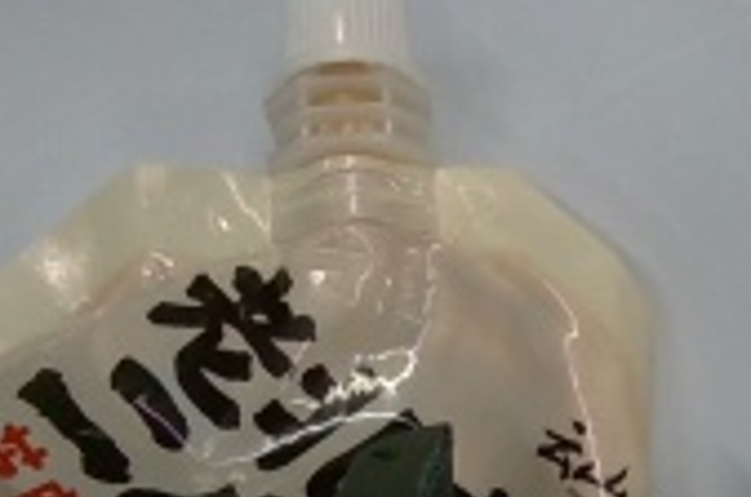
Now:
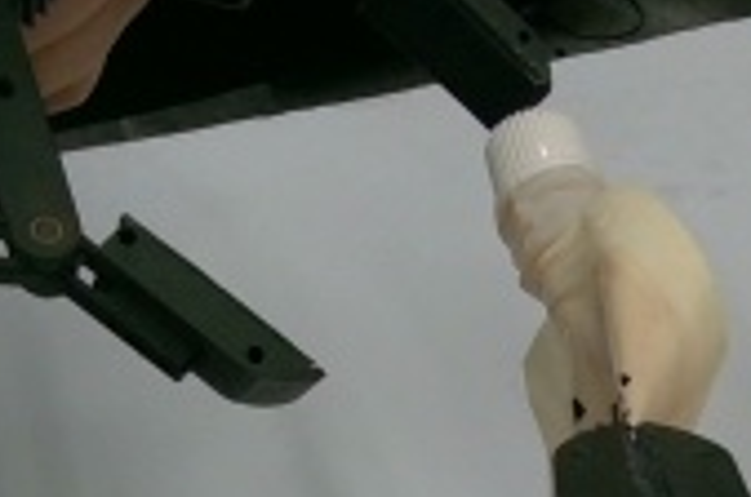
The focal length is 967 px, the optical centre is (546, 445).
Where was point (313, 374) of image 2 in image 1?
moved
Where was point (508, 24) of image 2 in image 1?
moved
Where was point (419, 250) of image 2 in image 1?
out of view
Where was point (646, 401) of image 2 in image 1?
moved
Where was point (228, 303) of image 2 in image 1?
moved
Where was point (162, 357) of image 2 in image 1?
moved
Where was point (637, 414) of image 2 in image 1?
moved
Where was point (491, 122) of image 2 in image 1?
moved
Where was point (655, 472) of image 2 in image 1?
on the gripper
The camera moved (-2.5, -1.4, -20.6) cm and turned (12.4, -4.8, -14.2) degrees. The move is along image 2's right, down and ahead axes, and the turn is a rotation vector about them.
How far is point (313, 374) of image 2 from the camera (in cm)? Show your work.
Same point in image 1: it moved, so can't triangulate
Depth by eye ≈ 16.5 cm
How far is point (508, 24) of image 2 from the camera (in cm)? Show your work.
Same point in image 1: it moved, so can't triangulate
Depth by eye ≈ 19.9 cm
